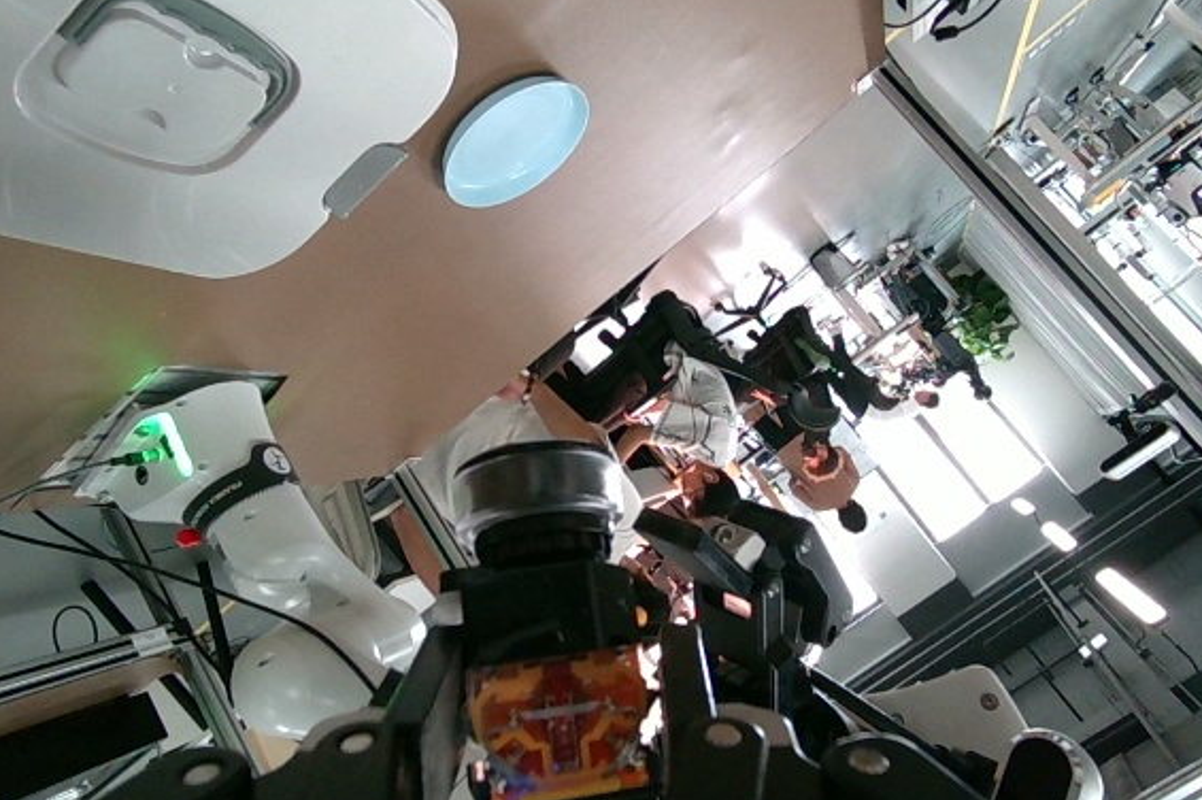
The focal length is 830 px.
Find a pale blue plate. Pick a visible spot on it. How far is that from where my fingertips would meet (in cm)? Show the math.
Where the fingertips would meet: at (563, 669), depth ≈ 16.4 cm
Pale blue plate: at (520, 135), depth ≈ 91.0 cm
Ahead = object depth − fingertip depth = 91.0 − 16.4 = 74.6 cm
Right of the fingertips ≈ -9.5 cm
Down from the fingertips ≈ -30.8 cm
Straight-line distance = √(ahead² + right² + down²) = √(74.6² + (-9.5)² + (-30.8)²) = 81.3 cm
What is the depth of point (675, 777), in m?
0.11
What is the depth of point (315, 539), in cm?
92.6
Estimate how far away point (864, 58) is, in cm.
135.7
